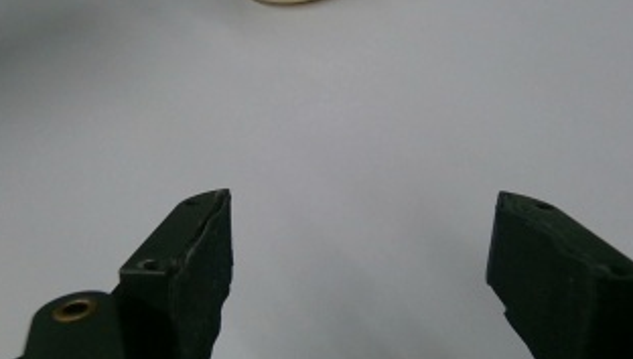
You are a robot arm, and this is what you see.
Between the spot at pixel (597, 203) and the spot at pixel (538, 305), the one that comes first in depth is the spot at pixel (538, 305).
Measured from the camera, the spot at pixel (98, 250) is 212mm away.
The distance from the camera to the spot at pixel (556, 339) is 77mm.
